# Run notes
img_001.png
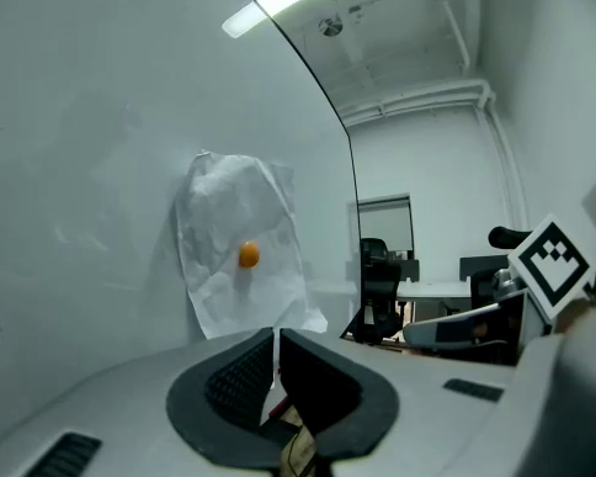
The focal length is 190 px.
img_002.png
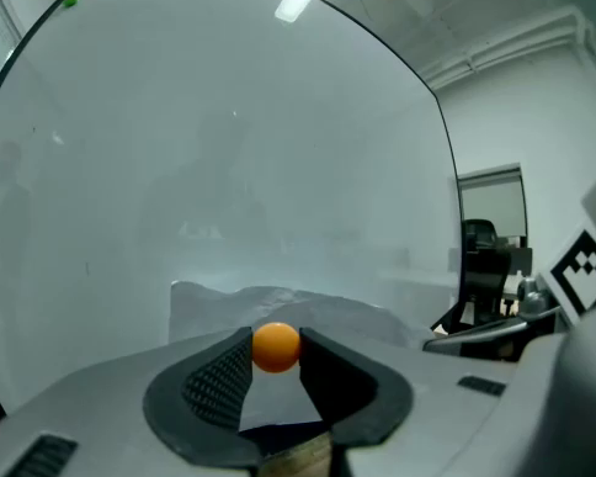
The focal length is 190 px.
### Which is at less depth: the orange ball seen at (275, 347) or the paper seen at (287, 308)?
orange ball

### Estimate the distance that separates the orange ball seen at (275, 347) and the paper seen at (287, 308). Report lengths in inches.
4.0

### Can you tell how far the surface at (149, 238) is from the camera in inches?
5.1

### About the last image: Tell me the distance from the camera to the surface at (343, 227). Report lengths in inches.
9.7

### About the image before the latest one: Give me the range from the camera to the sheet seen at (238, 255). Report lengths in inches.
7.8

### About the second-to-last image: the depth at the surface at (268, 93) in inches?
10.8

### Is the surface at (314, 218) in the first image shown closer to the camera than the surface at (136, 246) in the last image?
Nope.

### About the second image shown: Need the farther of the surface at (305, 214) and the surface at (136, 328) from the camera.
surface at (305, 214)

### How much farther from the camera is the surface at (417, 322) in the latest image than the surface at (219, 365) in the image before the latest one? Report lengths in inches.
12.7

